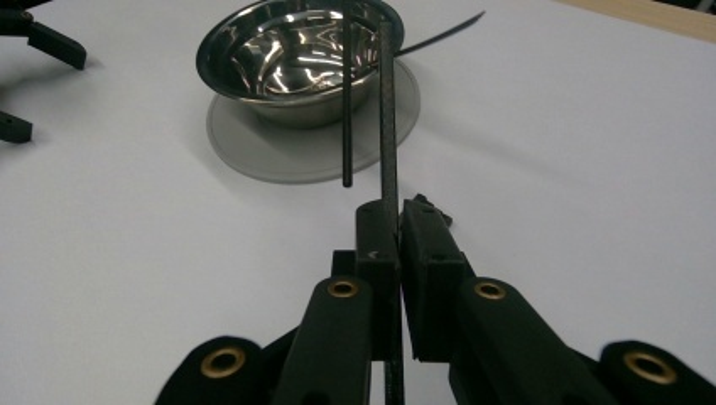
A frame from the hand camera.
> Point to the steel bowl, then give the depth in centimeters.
x=296, y=58, 28.6 centimetres
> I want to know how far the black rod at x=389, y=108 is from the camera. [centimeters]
I'd say 12.5 centimetres.
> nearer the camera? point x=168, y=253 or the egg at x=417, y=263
This image doesn't seem to have an egg in it.
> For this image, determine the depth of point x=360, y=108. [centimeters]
Maybe 26.3 centimetres.
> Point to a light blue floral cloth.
The camera can't see the light blue floral cloth from here.
